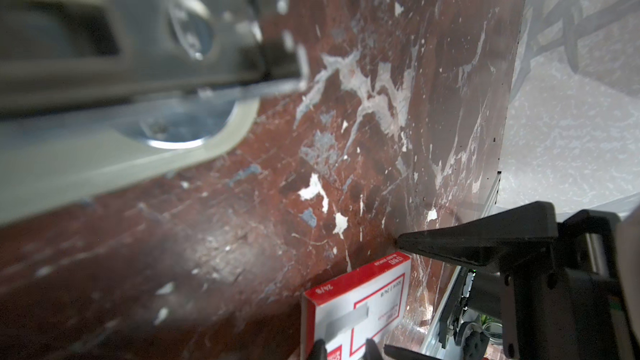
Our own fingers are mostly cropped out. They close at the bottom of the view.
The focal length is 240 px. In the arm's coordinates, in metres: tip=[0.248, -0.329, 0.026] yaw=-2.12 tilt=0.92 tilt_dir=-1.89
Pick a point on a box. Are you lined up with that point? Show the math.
Box: at (353, 308)
Going straight down, the gripper lands at: (327, 346)
Error right in the image: about 0.016 m
Error up in the image: about 0.009 m
Image right, in the arm's axes = (cos(yaw), sin(yaw)) = (cos(-2.12), sin(-2.12)) = (-0.522, -0.853)
Image up, in the arm's axes = (-sin(yaw), cos(yaw)) = (0.853, -0.522)
Move = error right * image right + error up * image up = 0.016 * (-0.522, -0.853) + 0.009 * (0.853, -0.522) = (-0.001, -0.018) m
New position = tip + move = (0.248, -0.329) + (-0.001, -0.018) = (0.247, -0.347) m
Distance to move = sqrt((-0.001)^2 + (-0.018)^2) = 0.018 m
Lined up (within 0.02 m)? 0.018 < 0.02, so yes
